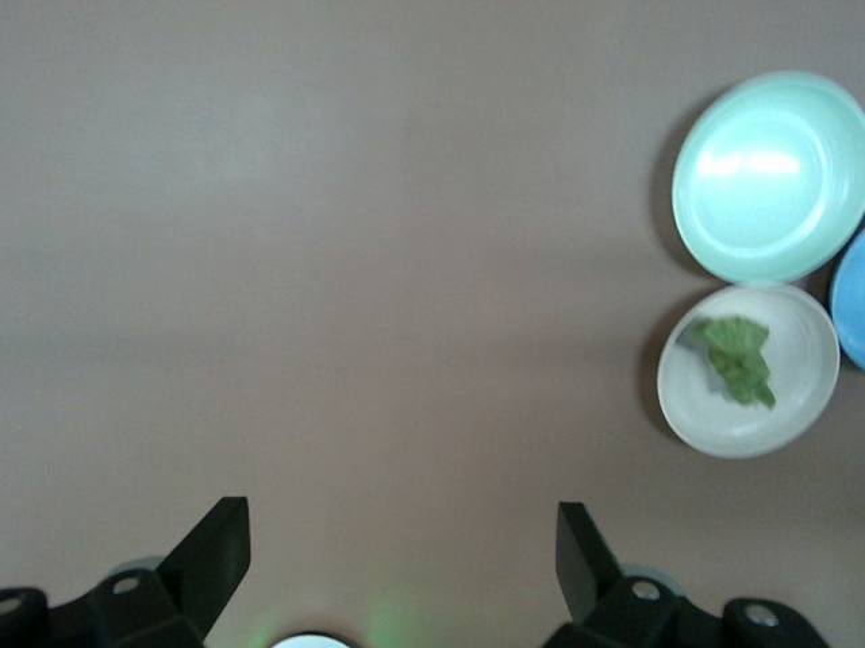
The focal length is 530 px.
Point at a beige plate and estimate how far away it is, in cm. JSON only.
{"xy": [800, 409], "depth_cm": 58.2}
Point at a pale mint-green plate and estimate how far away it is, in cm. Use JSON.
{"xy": [767, 174], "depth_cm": 52.8}
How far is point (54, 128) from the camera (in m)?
0.516
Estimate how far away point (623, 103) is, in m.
0.516
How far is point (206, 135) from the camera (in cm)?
51.9
